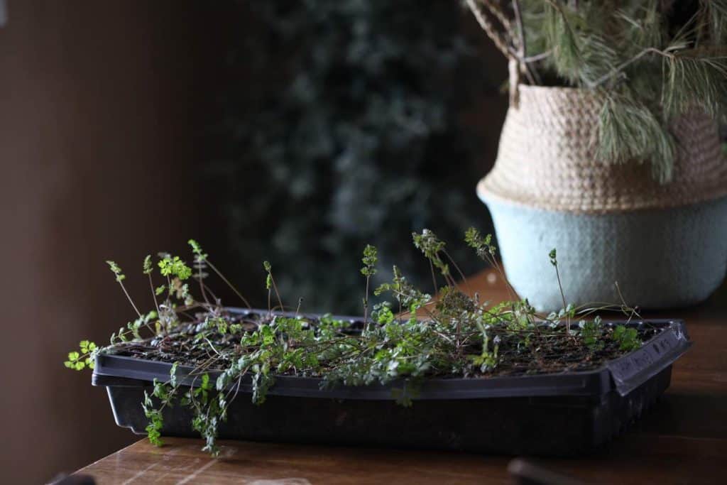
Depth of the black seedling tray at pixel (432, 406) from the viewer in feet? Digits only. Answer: 4.0
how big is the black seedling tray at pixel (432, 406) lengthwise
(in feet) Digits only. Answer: 1.6
